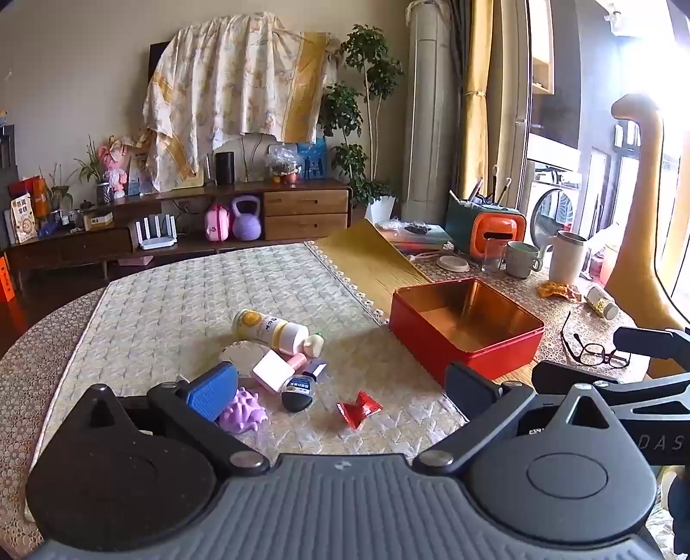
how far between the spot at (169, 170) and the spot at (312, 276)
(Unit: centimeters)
approximately 162.4 centimeters
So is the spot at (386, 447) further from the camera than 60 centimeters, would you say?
no
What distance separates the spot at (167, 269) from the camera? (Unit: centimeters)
approximately 68.7 centimeters
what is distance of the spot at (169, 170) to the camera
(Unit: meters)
approximately 1.726 meters
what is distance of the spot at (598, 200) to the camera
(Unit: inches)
approximately 83.0 inches
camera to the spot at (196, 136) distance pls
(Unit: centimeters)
approximately 166.5 centimeters
